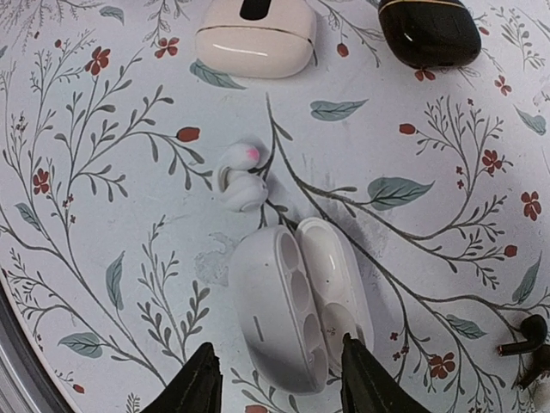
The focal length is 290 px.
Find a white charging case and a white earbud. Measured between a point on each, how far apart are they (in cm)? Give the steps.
White charging case: pixel (295, 324), depth ~ 9.1 cm
White earbud: pixel (241, 189), depth ~ 10.9 cm
Offset in the image plane ~ 4.9 cm
Depth offset = 10.9 - 9.1 = 1.8 cm
Distance = sqrt(offset in the image plane**2 + depth offset**2) = sqrt(4.9**2 + 1.8**2) = 5.2 cm
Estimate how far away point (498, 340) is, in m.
0.11
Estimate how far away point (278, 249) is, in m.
0.10
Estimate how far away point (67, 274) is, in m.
0.12
